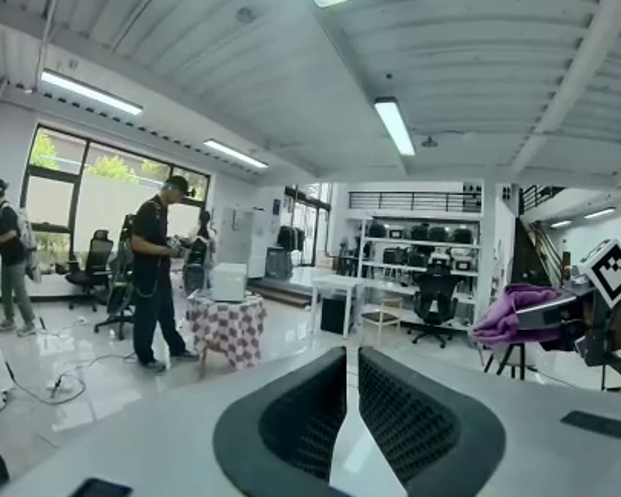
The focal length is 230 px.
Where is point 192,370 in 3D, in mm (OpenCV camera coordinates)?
(-1195, 1197, 2112)

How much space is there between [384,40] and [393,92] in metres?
0.758

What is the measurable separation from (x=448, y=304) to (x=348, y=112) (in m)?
3.048

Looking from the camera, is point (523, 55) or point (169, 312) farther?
point (169, 312)

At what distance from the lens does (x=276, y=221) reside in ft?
21.868

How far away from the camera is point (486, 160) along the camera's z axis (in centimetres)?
326.2

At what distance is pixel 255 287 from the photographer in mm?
5725

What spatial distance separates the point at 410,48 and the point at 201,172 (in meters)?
5.123

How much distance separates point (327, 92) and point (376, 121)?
84.5cm

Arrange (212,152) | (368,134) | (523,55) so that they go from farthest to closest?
(212,152) → (368,134) → (523,55)

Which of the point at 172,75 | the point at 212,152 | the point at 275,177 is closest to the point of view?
the point at 172,75

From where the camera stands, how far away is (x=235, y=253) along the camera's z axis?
219.26 inches

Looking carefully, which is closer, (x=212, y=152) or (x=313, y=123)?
(x=313, y=123)

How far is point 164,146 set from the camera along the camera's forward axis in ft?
13.767

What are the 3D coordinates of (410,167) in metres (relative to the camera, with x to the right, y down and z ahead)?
(1.976, -1.637, 4.228)

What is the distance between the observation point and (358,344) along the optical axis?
121.01 inches

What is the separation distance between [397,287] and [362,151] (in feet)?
8.550

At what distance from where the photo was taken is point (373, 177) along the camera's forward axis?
4663mm

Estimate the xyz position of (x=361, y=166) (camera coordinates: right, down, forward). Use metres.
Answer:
(1.062, -1.784, 4.755)

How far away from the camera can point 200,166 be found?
5011mm

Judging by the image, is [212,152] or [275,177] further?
[275,177]

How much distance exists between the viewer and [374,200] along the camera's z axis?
6.646m

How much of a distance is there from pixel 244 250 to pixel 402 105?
4.737m
